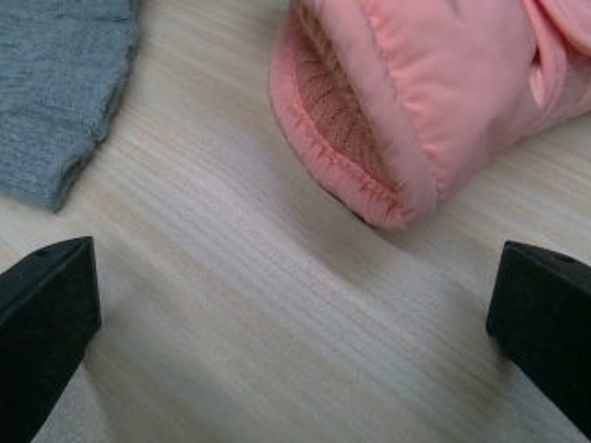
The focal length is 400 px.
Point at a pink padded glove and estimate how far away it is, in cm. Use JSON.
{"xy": [414, 83], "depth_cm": 7.8}
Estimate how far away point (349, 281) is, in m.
0.102
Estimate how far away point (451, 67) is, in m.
0.078
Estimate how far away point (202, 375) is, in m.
0.092
